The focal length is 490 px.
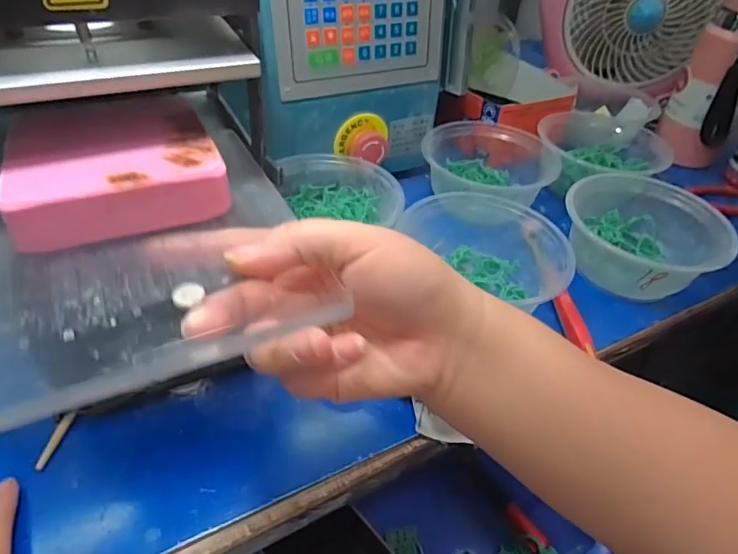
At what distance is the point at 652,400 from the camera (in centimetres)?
24.1

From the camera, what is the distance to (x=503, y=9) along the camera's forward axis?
97.5cm

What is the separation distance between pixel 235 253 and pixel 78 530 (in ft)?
0.668

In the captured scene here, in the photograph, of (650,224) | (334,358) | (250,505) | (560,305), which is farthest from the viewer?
(650,224)

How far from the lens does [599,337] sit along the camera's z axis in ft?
1.338

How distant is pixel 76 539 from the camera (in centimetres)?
27.0

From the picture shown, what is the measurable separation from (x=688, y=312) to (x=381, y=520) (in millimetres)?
326

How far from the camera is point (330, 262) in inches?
7.61

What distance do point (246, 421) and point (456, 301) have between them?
0.189 meters

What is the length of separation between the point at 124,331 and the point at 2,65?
12.2cm

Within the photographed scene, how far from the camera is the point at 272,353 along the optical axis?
181 mm

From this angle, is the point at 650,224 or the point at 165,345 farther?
the point at 650,224

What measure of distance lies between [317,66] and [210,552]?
14.47 inches

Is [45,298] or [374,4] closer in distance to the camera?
[45,298]

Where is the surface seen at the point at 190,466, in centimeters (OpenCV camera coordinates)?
(-11.1, 11.8, 30.5)

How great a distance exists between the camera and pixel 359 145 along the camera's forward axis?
18.46 inches

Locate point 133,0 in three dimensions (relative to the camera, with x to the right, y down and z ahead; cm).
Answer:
(-9.2, -10.8, 19.1)

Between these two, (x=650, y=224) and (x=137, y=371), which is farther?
(x=650, y=224)

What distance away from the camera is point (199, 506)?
288 millimetres

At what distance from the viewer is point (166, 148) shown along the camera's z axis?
0.223 meters

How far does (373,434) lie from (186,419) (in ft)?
0.406

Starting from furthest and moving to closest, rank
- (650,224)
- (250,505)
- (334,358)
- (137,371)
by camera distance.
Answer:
(650,224)
(250,505)
(334,358)
(137,371)

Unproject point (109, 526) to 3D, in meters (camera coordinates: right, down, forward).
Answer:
(-0.147, 0.141, 0.277)
